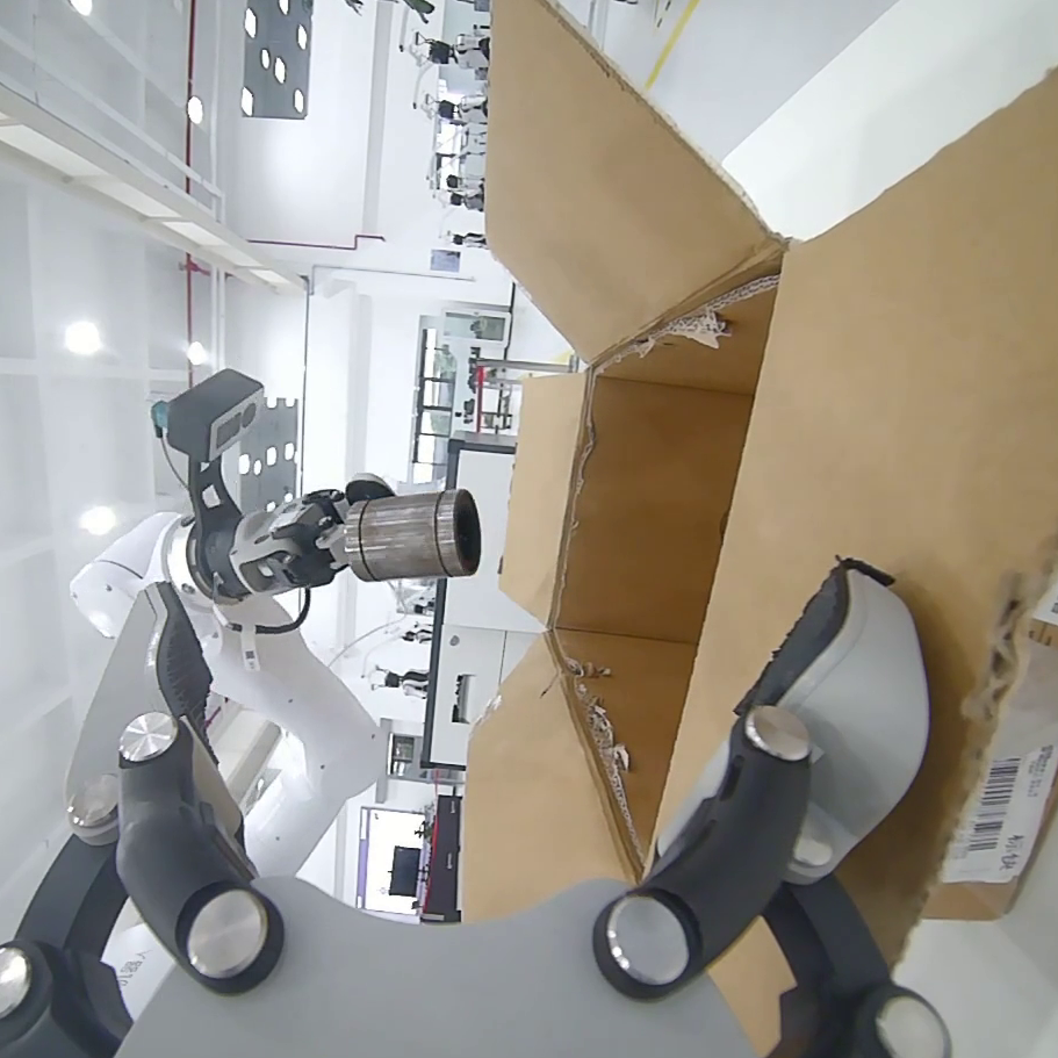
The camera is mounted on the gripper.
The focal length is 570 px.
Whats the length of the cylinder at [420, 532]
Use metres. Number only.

0.085

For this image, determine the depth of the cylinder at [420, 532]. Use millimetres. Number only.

340

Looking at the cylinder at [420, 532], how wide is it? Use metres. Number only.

0.051

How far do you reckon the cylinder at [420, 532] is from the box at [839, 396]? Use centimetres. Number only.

24.3

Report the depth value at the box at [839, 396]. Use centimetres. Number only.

12.4

